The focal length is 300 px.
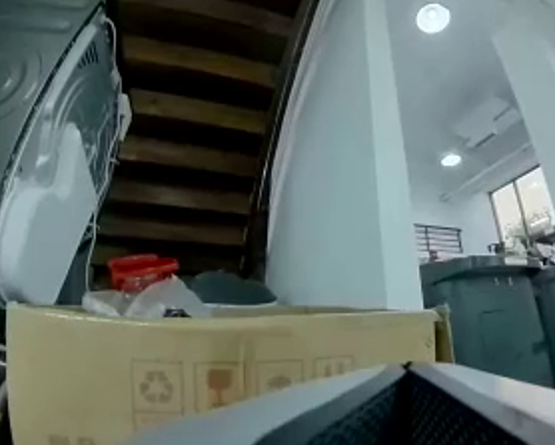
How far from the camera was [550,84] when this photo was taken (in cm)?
85.4

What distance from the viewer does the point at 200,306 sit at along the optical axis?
2.039 feet

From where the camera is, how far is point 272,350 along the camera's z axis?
1.009ft

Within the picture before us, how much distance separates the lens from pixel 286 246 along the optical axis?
164.0 centimetres

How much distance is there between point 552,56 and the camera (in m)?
0.883

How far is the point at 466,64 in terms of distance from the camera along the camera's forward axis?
3.499 meters

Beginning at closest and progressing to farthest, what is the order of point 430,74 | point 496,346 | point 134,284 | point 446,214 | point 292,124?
point 134,284
point 496,346
point 292,124
point 430,74
point 446,214

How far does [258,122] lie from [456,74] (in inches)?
148.17

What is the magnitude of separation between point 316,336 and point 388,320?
0.094 meters

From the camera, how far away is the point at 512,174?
482.9cm

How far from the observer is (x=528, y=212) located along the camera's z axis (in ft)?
14.612

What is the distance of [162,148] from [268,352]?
171.8cm

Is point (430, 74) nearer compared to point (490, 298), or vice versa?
point (490, 298)

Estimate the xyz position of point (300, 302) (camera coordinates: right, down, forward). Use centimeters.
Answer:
(8.4, 32.9, 124.8)

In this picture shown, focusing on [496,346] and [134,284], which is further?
[496,346]

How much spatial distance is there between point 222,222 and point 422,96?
3.954 meters

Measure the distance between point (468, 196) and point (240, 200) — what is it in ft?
20.647

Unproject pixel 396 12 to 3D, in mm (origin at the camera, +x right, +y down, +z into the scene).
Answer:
(1280, -2671, 3139)

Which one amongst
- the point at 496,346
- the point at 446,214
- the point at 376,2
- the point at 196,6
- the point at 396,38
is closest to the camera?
the point at 496,346

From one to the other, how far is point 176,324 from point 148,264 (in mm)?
269

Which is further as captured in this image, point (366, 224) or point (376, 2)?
point (376, 2)

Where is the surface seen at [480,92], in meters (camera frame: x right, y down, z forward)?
(3.114, -2.194, 3.885)

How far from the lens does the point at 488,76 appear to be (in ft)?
11.667
